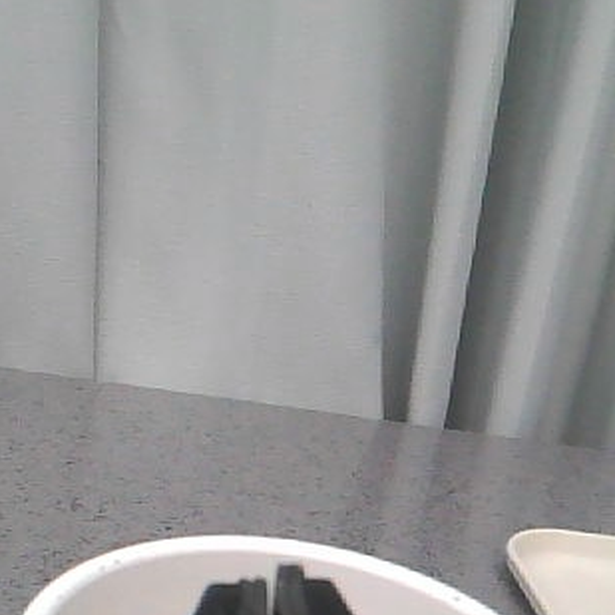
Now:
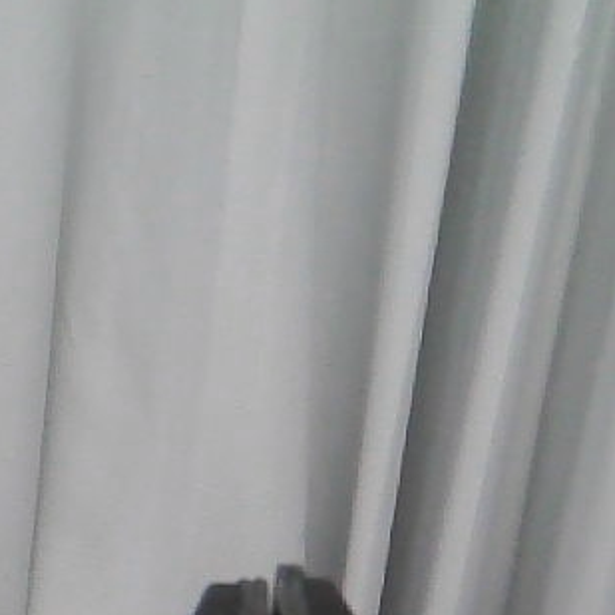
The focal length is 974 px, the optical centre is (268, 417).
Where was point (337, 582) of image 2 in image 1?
[416, 299]
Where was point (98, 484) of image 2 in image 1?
[160, 200]
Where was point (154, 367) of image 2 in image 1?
[212, 63]
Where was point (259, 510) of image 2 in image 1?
[333, 221]
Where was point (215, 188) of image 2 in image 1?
out of view
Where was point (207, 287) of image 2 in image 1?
out of view
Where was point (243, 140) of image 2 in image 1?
out of view
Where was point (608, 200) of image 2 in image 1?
out of view
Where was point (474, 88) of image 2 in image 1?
out of view
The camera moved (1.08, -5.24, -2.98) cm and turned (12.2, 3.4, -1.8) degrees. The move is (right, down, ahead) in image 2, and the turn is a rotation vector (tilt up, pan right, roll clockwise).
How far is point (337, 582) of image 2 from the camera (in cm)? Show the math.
In image 1: (416, 299)
Lens distortion: small
Corrected for the turn = (416, 299) rotated by (-12.2, -3.4, 1.8) degrees = (357, 511)
Disparity in y = 511 - 582 = -71 px
Pixels from centre = 511 - 417 = 94 px
Depth = (focal length * move down - pixels from centre * move ahead) / disparity = (974 * (-5.24) - 94 * (-2.98)) / (-71) = (-5103.76 - (-280.12)) / (-71) = -4823.64 / (-71) = 67.9 cm
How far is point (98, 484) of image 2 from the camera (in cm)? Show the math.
In image 1: (160, 200)
Lens distortion: small
Corrected for the turn = (160, 200) rotated by (-12.2, -3.4, 1.8) degrees = (108, 406)
Disparity in y = 406 - 484 = -78 px
Pixels from centre = 406 - 417 = -11 px
Depth = (focal length * move down - pixels from centre * move ahead) / disparity = (974 * (-5.24) - (-11) * (-2.98)) / (-78) = (-5103.76 - 32.78) / (-78) = -5136.54 / (-78) = 65.9 cm
